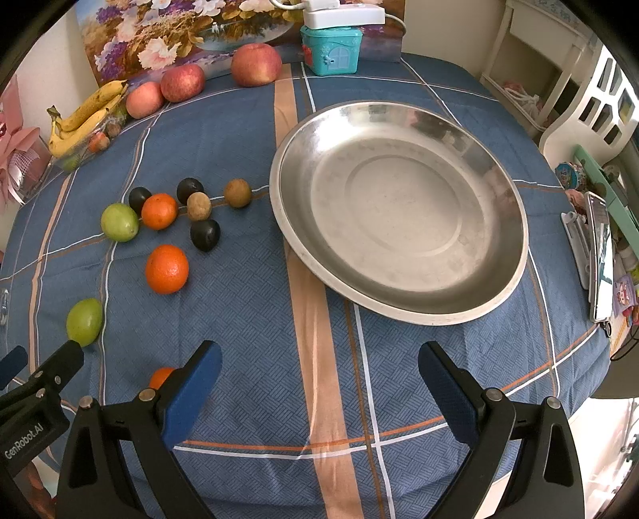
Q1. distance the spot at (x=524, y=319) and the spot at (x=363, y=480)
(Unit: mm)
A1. 191 mm

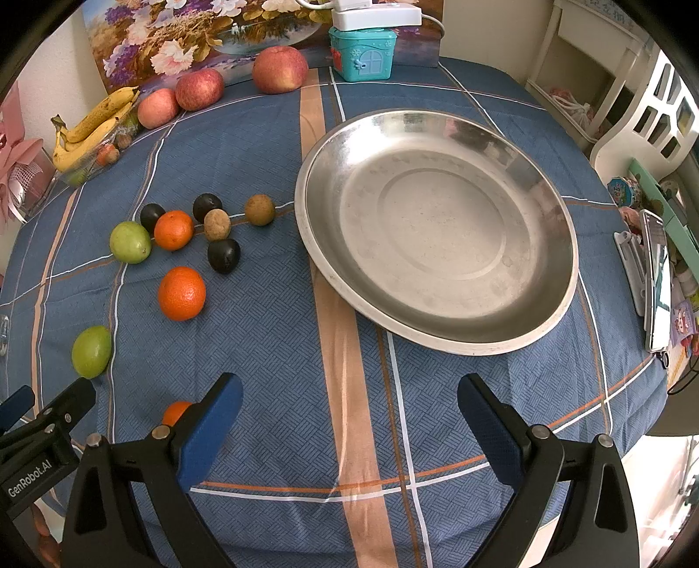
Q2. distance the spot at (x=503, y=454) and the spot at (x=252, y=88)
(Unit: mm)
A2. 462 mm

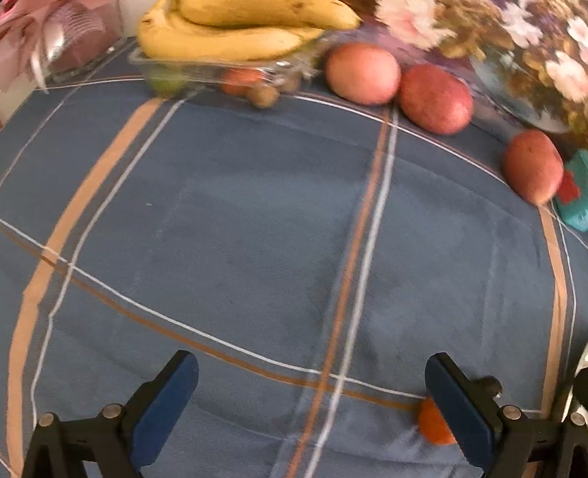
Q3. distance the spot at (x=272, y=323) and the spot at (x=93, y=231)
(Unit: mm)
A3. 147 mm

